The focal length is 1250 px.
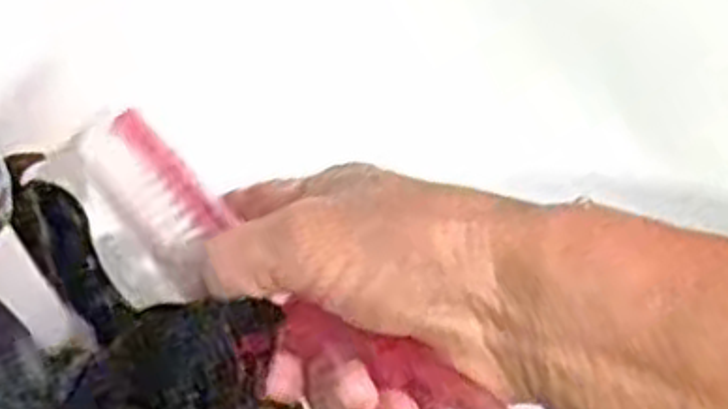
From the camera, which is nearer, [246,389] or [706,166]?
[246,389]

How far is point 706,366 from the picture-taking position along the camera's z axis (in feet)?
0.911

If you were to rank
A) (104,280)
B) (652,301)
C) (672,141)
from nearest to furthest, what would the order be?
(652,301), (104,280), (672,141)

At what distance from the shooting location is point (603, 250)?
0.286m

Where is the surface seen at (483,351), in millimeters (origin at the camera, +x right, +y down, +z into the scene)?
(29, 36, 308)

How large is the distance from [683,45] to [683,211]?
0.181 ft

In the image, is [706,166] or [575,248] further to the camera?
[706,166]

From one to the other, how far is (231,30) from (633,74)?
0.440 feet

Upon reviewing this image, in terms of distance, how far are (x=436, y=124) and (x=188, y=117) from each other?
0.277 ft

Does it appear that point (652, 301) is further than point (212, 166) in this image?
No

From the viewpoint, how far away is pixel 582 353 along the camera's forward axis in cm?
29.3

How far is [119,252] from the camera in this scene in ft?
1.250

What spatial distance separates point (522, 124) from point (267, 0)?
3.77 inches

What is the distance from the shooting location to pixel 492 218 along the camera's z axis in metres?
0.302

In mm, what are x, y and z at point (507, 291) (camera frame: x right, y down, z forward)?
(34, 21, 298)

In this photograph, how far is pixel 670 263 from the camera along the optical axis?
281 mm

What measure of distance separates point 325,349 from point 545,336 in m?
0.081

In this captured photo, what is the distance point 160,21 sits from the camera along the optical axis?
0.400m

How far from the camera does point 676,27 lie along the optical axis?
412 mm

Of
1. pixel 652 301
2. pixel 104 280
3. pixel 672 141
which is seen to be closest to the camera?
pixel 652 301

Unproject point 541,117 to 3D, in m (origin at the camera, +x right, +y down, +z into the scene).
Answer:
(0.060, -0.030, 0.426)

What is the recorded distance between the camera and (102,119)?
393 millimetres

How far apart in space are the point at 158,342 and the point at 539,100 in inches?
6.45
